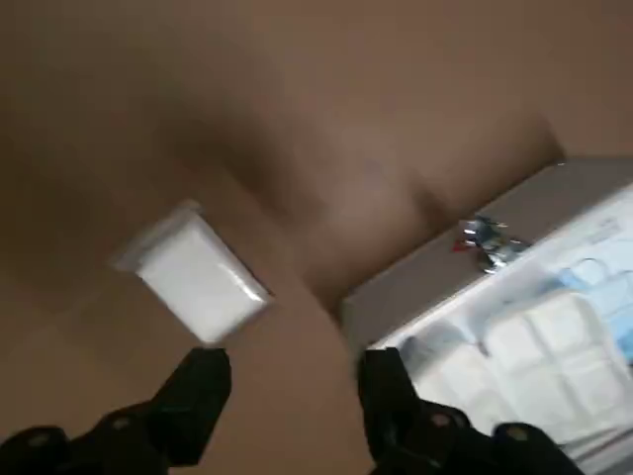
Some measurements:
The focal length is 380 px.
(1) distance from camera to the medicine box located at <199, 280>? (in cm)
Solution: roughly 33.4 centimeters
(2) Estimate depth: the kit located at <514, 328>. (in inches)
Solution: roughly 10.8 inches
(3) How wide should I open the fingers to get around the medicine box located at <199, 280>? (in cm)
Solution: roughly 7.3 centimeters
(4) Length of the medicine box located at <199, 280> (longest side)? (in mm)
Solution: roughly 120 millimeters
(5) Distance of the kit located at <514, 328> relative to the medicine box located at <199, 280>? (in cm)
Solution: roughly 25.5 centimeters
